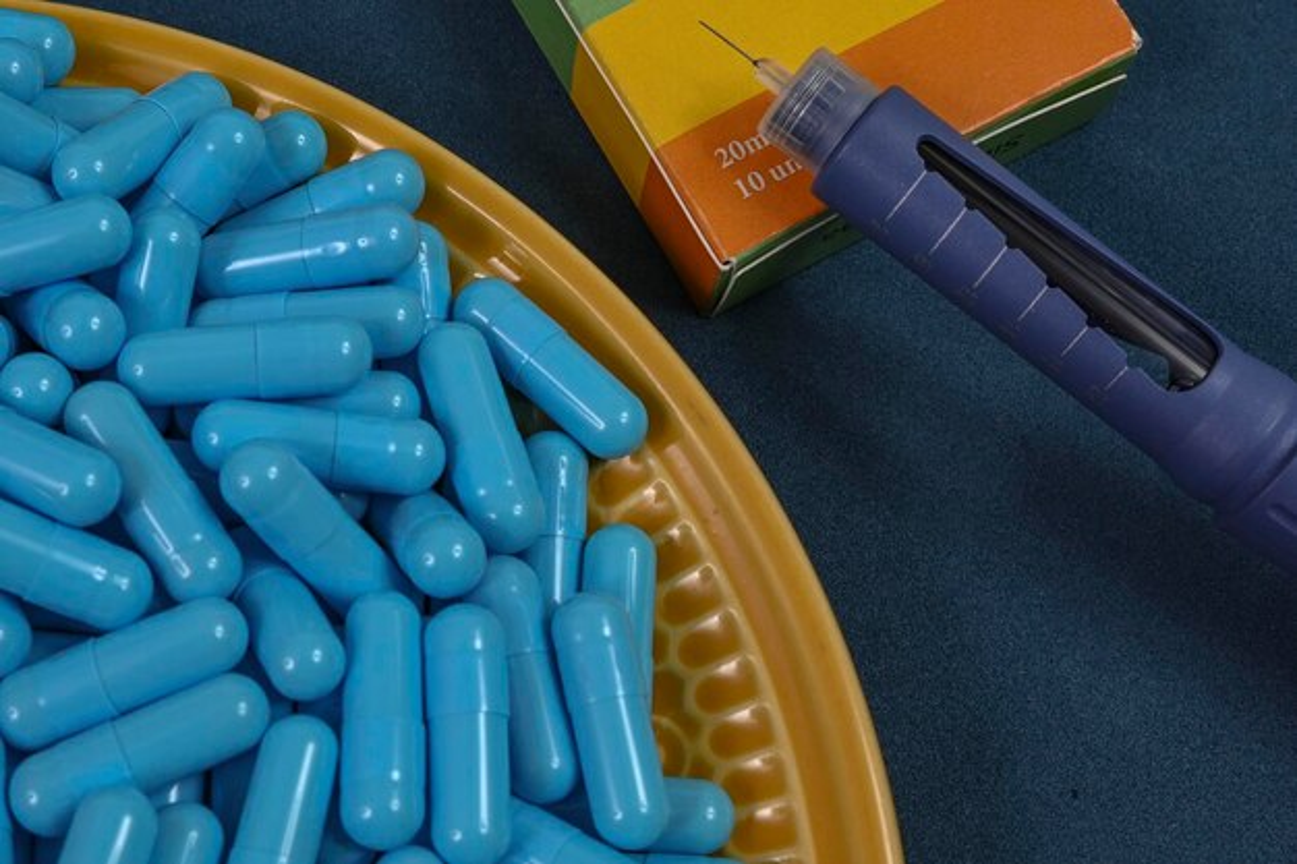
What's the length of the vector from the medicine capsule located at (610, 720) to the blue capsule located at (245, 361)? Answer in cm. Answer: 4.2
depth from camera for the medicine capsule located at (610, 720)
Answer in cm. Answer: 18.5
How much is the width of the medicine capsule located at (610, 720)? Answer in cm. Answer: 0.6
How wide is the blue capsule located at (245, 361) where the fingers would close on it? Answer in cm. Answer: 0.6
